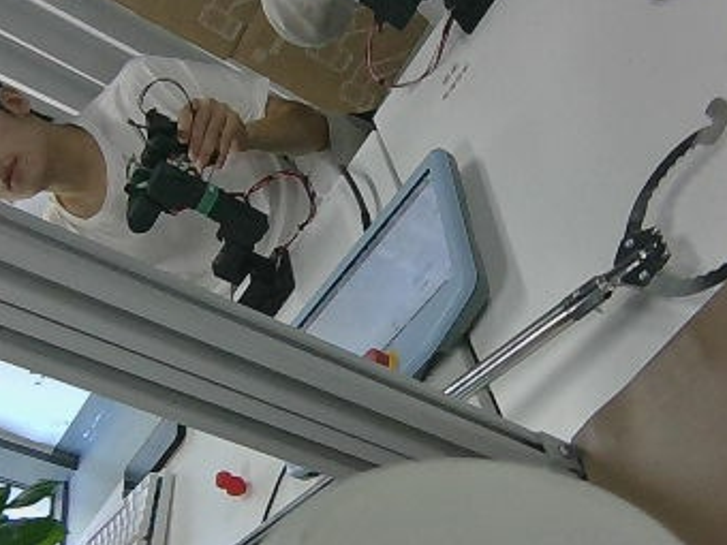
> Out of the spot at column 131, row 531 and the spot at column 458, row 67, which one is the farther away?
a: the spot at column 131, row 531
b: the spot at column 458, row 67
a: the spot at column 131, row 531
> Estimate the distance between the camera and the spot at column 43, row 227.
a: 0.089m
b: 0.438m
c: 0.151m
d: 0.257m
b: 0.438m
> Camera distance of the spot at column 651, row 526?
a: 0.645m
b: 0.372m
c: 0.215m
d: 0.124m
d: 0.124m
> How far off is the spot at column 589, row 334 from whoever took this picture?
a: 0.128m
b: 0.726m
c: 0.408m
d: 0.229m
b: 0.726m
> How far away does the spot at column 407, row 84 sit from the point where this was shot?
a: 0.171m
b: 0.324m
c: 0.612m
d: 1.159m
d: 1.159m
